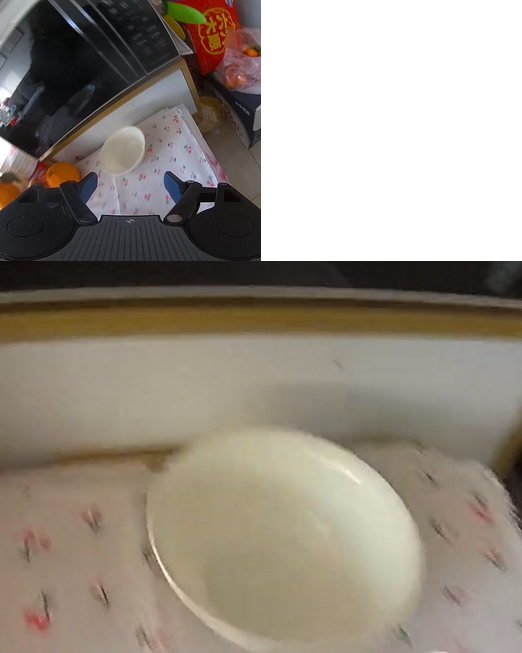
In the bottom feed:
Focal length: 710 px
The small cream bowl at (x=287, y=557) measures 12 centimeters across.
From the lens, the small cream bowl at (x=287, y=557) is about 33 centimeters away.
